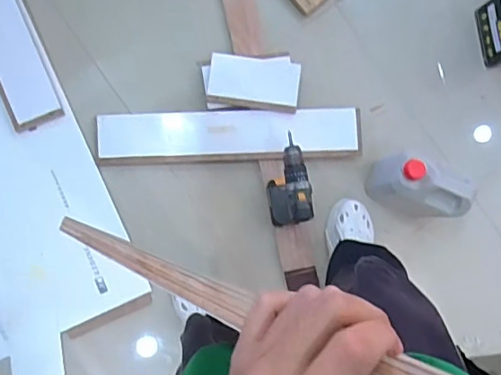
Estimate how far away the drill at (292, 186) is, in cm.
116.6
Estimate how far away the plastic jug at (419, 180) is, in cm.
119.9
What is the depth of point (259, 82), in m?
1.226
